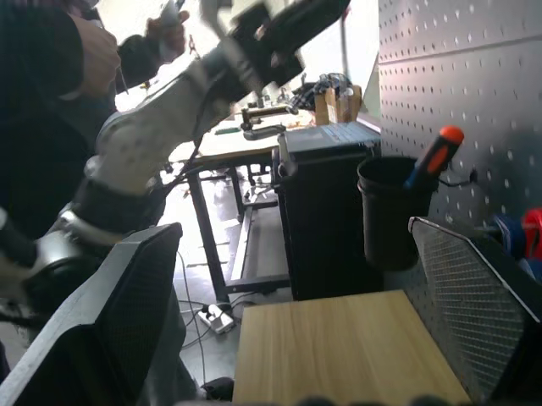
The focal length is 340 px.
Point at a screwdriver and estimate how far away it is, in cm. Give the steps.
Location: (437, 156)
Opposite edges: (413, 188), (458, 128)
Size in pixels = √((458 - 413)² + (188 - 128)²) = 75 px
True size ≈ 6.5 cm
Distance from the camera = focal length · true size / size in pixels = 340 · 6.5 / 75 = 29.5 cm
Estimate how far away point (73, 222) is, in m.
0.29
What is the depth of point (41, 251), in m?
0.28
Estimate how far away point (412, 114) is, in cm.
45.4
